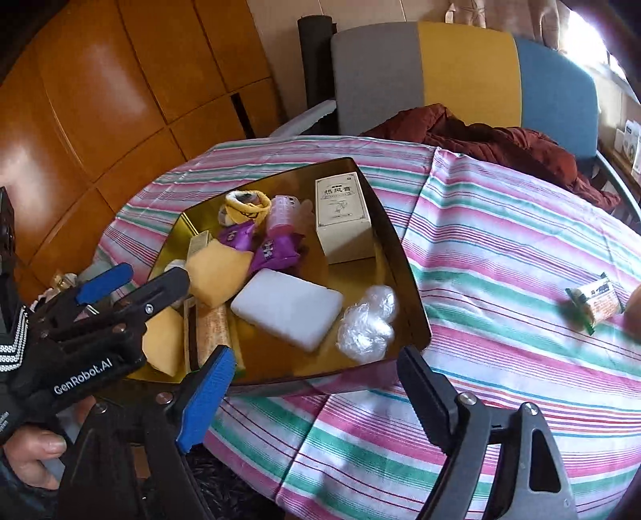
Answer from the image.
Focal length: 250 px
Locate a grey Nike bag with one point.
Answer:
No grey Nike bag in view.
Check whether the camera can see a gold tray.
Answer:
Yes.
